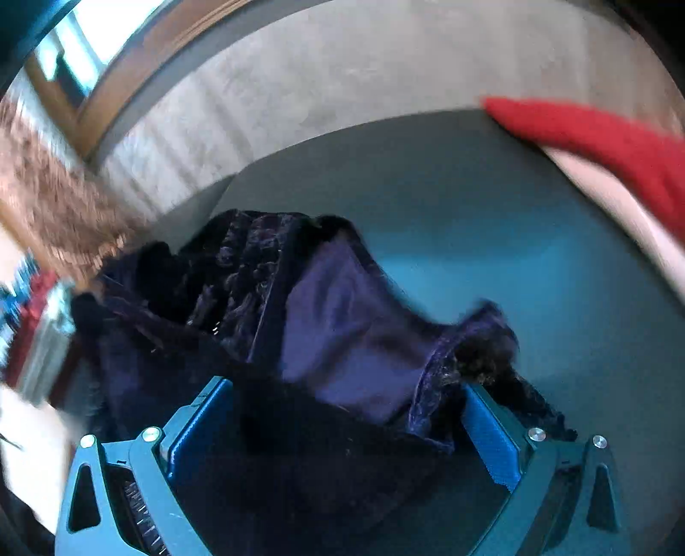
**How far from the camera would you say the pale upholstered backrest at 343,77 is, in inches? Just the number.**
13.8

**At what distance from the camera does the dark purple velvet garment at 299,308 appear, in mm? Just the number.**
195

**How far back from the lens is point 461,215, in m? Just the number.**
0.198

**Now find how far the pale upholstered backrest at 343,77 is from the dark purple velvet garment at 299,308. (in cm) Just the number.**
43.1

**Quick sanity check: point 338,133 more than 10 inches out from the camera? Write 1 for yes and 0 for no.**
1

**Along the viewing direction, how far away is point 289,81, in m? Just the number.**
0.358

